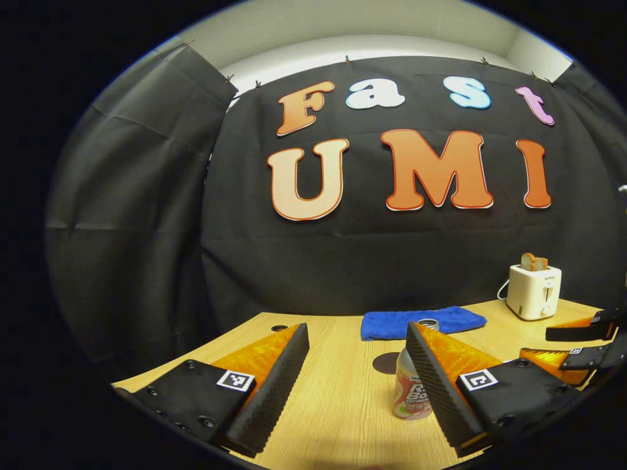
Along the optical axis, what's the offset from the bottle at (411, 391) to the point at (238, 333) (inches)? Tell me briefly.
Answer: It's 13.4 inches deeper.
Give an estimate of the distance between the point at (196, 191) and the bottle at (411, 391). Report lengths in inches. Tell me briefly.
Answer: About 34.3 inches, straight-line.
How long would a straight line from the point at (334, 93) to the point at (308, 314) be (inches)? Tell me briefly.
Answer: Estimated: 36.5 inches.
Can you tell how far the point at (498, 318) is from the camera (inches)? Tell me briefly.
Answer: Maybe 13.8 inches.
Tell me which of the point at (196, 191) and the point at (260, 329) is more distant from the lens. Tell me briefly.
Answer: the point at (196, 191)
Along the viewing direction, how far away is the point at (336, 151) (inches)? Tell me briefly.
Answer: About 24.0 inches from the camera.
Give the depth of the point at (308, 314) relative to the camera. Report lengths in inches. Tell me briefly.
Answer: Somewhere near 24.3 inches.
